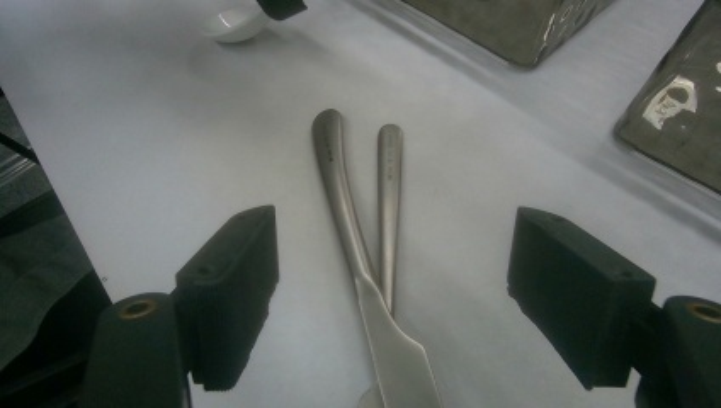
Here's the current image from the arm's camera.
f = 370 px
Prompt: How far back from the lens is the spot at 113,191?
Response: 21cm

Prompt: How far off is the spot at 665,34 from whoever took this picture?
Response: 22cm

Prompt: Tell me if the spot at 716,160 is nearer to the camera than 28cm. Return a boolean.
Response: true

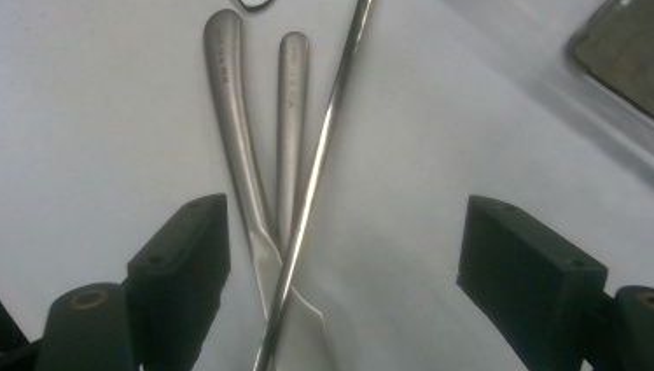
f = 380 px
Prompt: How far back from the lens is the spot at 34,354?
Response: 6cm

Prompt: How far off is the spot at 511,354 from whoever took this picture?
Response: 14cm

Prompt: Tell me if the spot at 467,279 is nearer to the camera than 7.1cm. Return a boolean.
Response: false

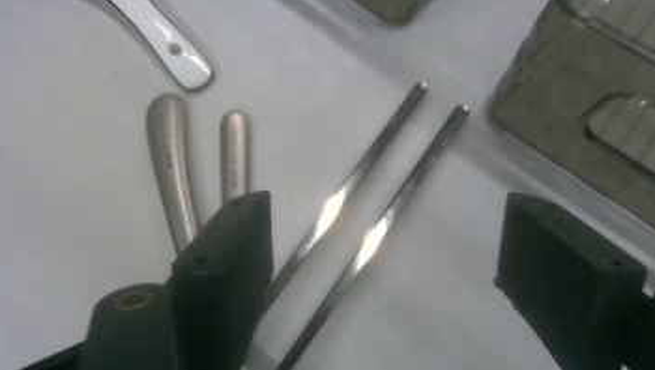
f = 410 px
Prompt: How far back from the lens is the spot at 210,311?
Response: 7cm

Prompt: How far off is the spot at 70,42 from whoever took this picture?
Response: 21cm

Prompt: Tell me if the spot at 38,107 is nearer to the camera than 8cm. Return a boolean.
Response: false

